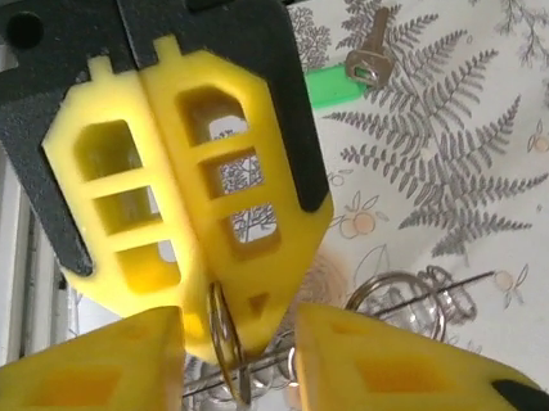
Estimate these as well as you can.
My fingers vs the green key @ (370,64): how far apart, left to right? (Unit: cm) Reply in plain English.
Compared with the fingertips, the green key @ (370,64) sits off to the side by 7.5 centimeters right.

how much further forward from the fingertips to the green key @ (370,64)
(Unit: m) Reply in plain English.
Projected onto the approach axis, the distance from the fingertips to the green key @ (370,64) comes to 0.194 meters.

